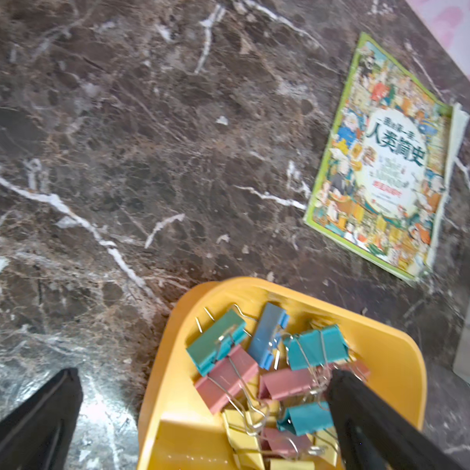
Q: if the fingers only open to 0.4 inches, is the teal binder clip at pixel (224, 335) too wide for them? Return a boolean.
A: True
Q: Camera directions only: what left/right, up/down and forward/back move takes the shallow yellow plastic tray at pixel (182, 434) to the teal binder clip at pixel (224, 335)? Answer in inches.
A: Right: 1.3 inches, up: 3.0 inches, forward: 0.1 inches.
